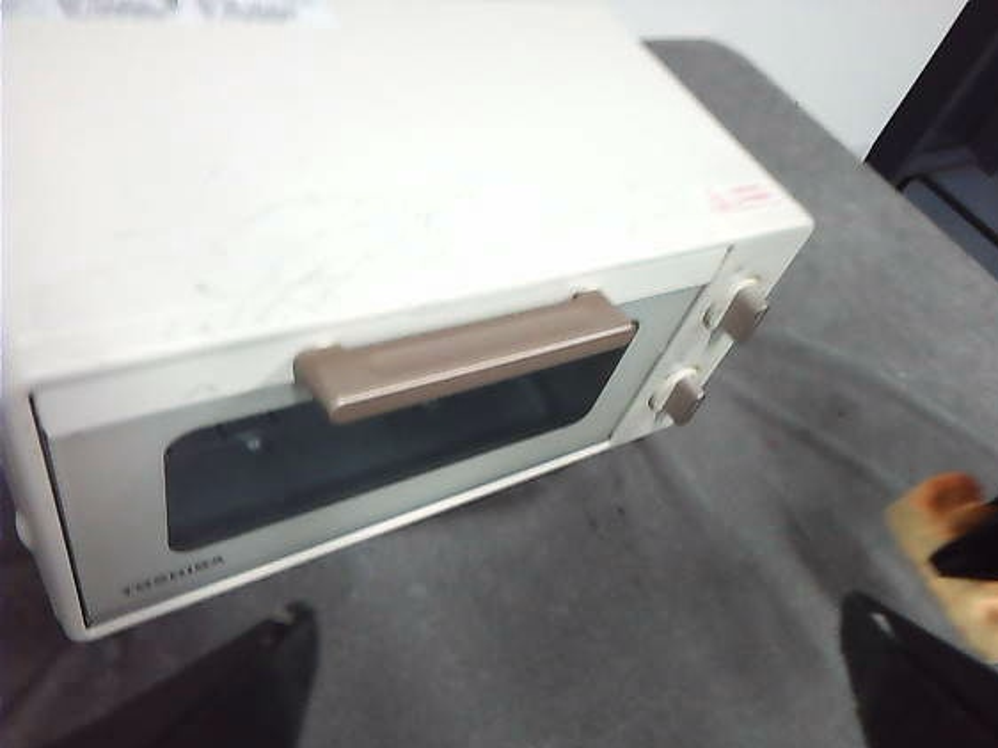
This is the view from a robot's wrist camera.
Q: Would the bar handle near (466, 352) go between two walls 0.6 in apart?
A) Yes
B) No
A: B) No
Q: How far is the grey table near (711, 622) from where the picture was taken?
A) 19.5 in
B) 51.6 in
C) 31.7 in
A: A) 19.5 in
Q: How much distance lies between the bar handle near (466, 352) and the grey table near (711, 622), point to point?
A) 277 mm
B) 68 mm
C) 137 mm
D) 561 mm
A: A) 277 mm
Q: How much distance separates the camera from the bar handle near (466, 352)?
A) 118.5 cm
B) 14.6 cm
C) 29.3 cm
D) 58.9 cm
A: C) 29.3 cm
